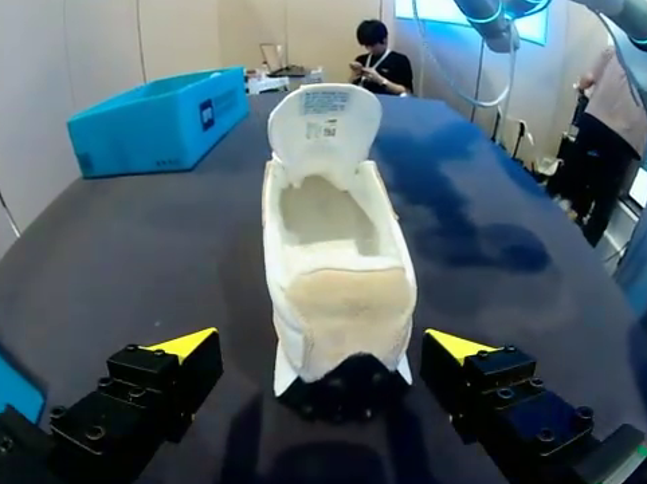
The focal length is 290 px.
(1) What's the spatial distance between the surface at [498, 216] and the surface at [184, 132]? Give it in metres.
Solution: The vector from the surface at [498, 216] to the surface at [184, 132] has a length of 0.496 metres.
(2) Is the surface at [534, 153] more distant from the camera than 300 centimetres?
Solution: no
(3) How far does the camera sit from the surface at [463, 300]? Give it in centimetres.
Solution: The z-distance from the camera to the surface at [463, 300] is 23.7 centimetres.
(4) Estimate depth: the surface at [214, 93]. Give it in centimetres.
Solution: The camera is separated from the surface at [214, 93] by 48.1 centimetres.
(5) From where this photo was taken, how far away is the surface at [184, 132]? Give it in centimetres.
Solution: The depth of the surface at [184, 132] is 39.9 centimetres.
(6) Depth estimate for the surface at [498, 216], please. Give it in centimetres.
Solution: Relative to the camera, the surface at [498, 216] sits at a depth of 34.1 centimetres.
